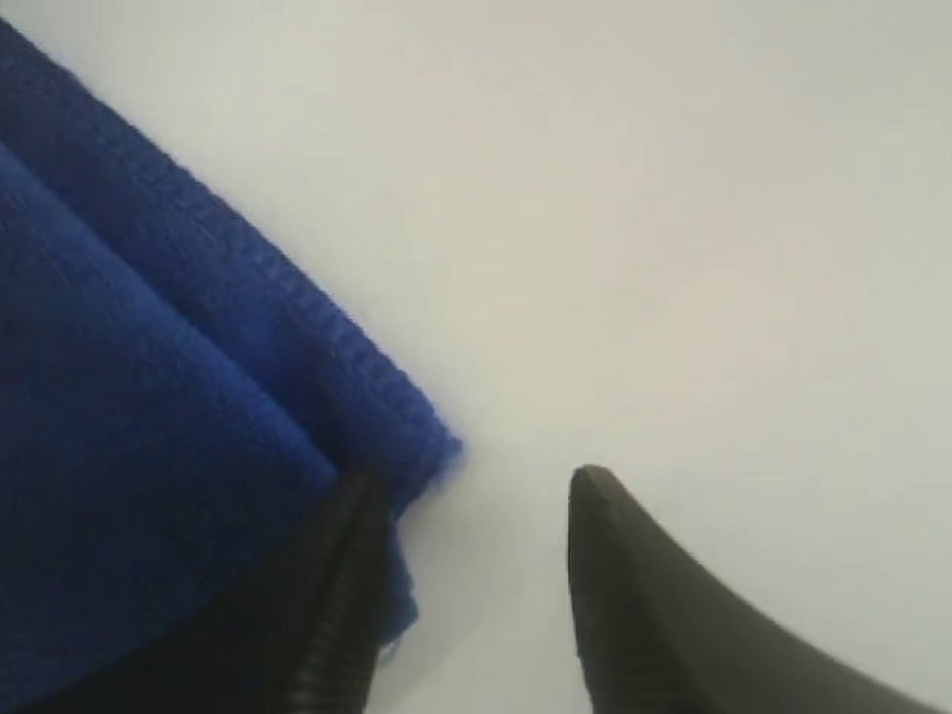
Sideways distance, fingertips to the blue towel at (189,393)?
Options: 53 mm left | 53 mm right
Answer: 53 mm left
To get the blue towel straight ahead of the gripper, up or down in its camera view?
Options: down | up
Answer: up
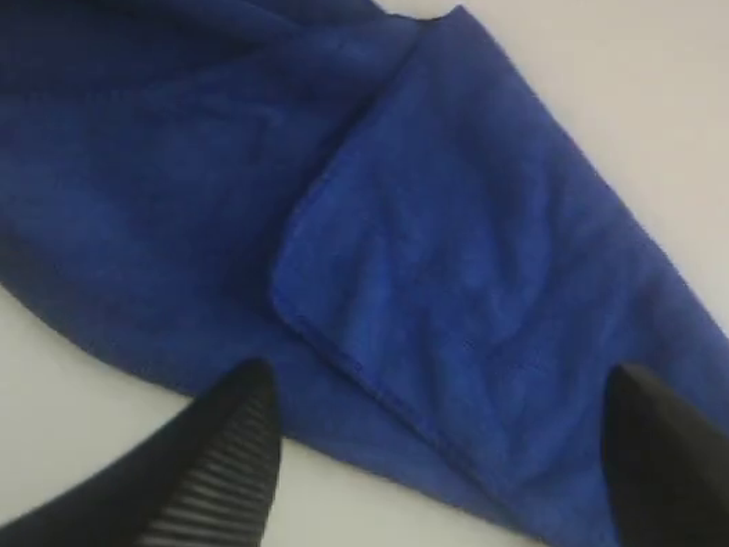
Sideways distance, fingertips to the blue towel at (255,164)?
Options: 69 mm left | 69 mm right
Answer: 69 mm left
